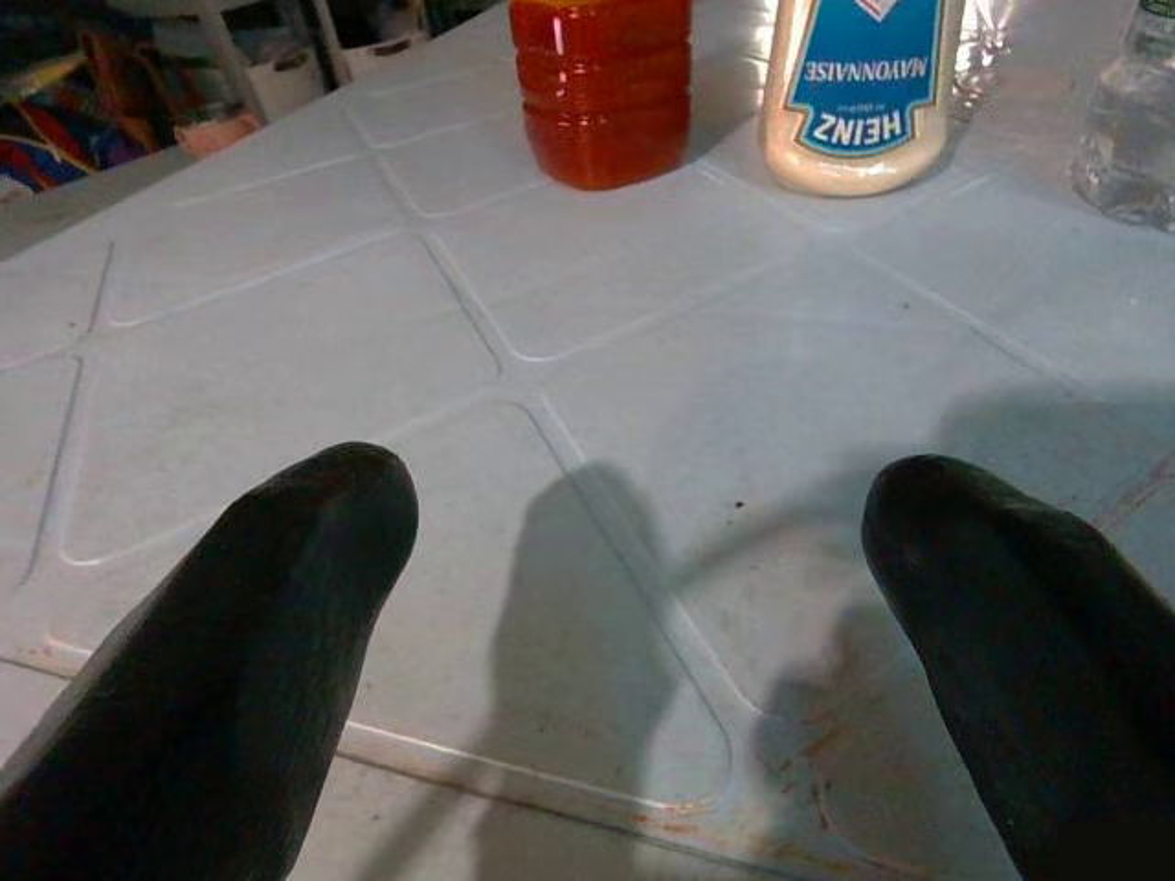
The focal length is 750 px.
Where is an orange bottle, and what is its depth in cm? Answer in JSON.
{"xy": [601, 63], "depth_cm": 24.0}
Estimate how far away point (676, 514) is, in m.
0.14
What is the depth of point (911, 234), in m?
0.22
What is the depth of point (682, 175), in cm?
27.0
